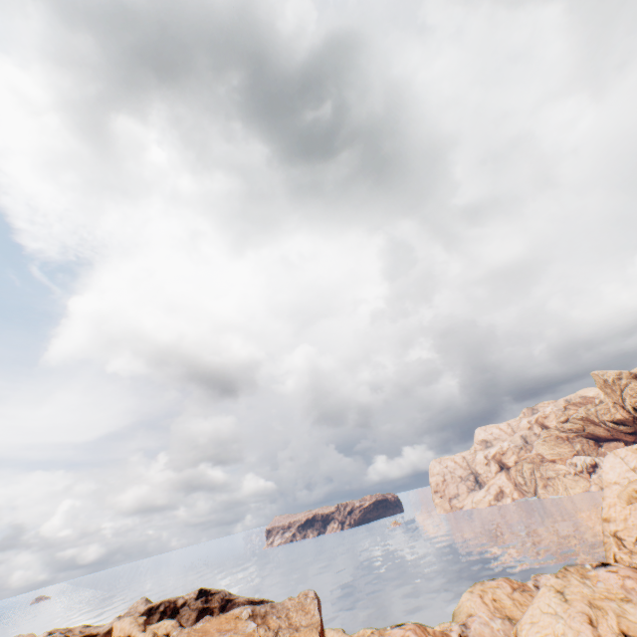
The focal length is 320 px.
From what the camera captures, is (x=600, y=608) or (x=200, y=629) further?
(x=200, y=629)

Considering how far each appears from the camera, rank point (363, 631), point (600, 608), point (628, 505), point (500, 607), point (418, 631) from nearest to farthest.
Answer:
point (600, 608) < point (418, 631) < point (500, 607) < point (363, 631) < point (628, 505)

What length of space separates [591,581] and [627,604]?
2.08 m

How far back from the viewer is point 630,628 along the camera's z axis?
1839cm

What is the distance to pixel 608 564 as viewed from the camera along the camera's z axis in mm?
22641

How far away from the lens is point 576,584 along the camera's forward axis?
21.4 meters

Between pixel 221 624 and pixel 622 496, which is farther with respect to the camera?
pixel 622 496

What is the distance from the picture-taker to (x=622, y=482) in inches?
2537

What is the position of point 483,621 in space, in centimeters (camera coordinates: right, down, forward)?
(1464, 2694, 2831)

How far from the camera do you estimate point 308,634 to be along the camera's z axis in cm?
5209

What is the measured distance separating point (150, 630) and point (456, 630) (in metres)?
69.5

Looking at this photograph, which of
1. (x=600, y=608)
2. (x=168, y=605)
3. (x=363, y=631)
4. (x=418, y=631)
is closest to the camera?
(x=600, y=608)

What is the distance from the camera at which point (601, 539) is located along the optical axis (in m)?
79.2

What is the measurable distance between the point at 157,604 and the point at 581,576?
96218mm

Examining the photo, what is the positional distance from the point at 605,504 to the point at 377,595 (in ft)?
181

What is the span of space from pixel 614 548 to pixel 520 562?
25255mm

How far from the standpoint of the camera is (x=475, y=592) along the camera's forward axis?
137 ft

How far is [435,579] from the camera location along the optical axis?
79625 mm

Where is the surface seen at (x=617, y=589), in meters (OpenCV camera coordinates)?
(19.09, 17.31, 20.33)

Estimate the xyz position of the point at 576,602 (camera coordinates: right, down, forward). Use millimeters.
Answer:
(16358, 17997, 20172)

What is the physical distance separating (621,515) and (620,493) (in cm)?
396

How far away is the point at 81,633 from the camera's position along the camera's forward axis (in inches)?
2894

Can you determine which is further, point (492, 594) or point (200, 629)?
point (200, 629)
